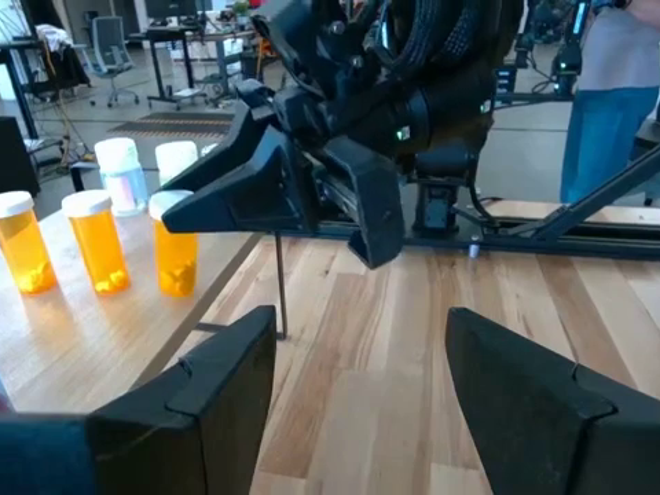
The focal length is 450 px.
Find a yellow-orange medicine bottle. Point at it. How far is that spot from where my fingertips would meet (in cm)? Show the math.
Where the fingertips would meet: pixel (370, 329), depth ≈ 11.0 cm
Yellow-orange medicine bottle: pixel (85, 205), depth ≈ 26.0 cm
Ahead = object depth - fingertip depth = 26.0 - 11.0 = 15.0 cm
Right of the fingertips ≈ -15.2 cm
Down from the fingertips ≈ -4.6 cm
Distance = sqrt(ahead^2 + right^2 + down^2) = sqrt(15.0^2 + (-15.2)^2 + (-4.6)^2) = 21.8 cm
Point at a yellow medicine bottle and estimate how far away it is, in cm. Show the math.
Pixel: (175, 245)
Edge pixels: (154, 246), (195, 241)
Size in pixels = sqrt((195 - 154)^2 + (246 - 241)^2) = 41 px
Physical size ≈ 2.4 cm
Depth = focal length * physical size / size in pixels = 450 * 2.4 / 41 = 26.3 cm
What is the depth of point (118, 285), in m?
0.29
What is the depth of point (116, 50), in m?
4.79
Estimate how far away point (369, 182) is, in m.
0.21
